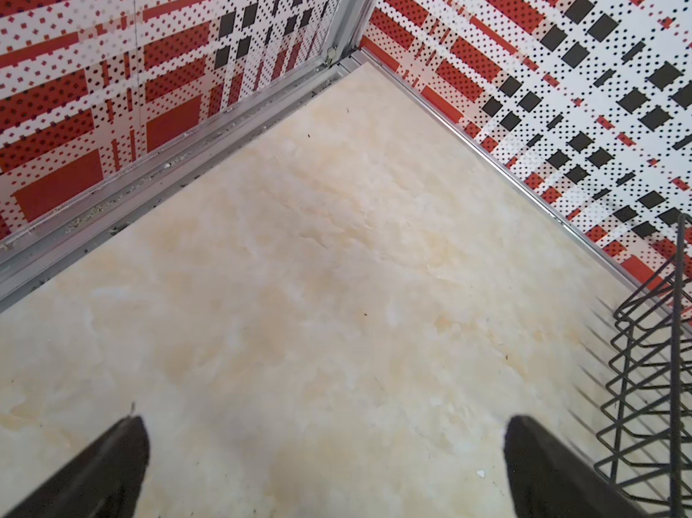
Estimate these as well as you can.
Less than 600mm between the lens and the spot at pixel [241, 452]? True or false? true
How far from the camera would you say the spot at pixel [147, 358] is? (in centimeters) The spot at pixel [147, 358] sits about 24.9cm away.
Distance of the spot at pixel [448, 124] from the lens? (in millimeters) 542mm from the camera.
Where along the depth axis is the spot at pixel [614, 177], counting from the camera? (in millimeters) The spot at pixel [614, 177] sits about 494mm away.
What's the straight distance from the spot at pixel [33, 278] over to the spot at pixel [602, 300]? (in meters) Looks like 0.566m.
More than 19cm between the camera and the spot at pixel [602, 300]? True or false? true
